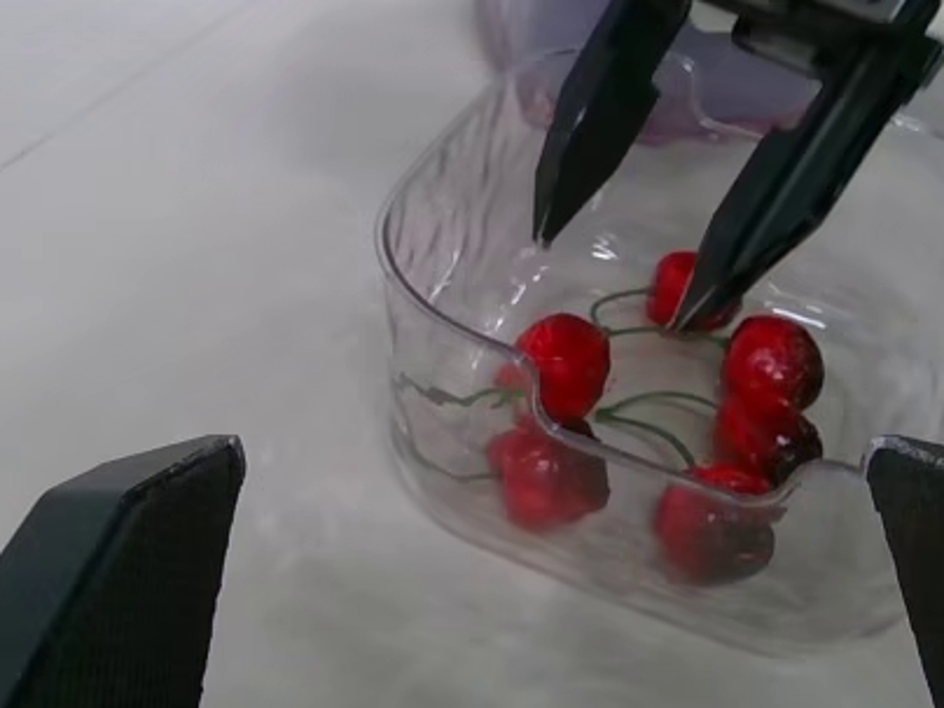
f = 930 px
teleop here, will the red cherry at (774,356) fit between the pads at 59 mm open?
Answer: Yes
